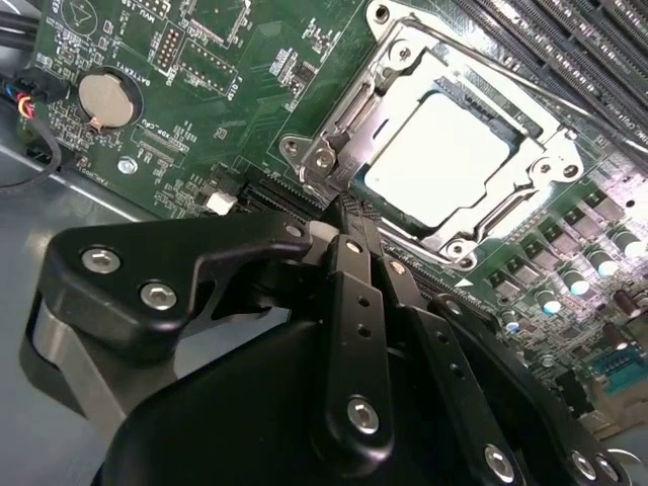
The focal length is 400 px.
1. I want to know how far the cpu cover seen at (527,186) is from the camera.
Approximately 15.7cm.
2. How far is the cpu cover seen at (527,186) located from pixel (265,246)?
Approximately 11.3cm.
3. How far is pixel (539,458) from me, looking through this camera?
Approximately 8.1cm.
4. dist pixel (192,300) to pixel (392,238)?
Approximately 11.8cm.
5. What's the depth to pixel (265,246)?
Approximately 9.9cm.
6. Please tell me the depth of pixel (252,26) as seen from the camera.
Approximately 13.5cm.
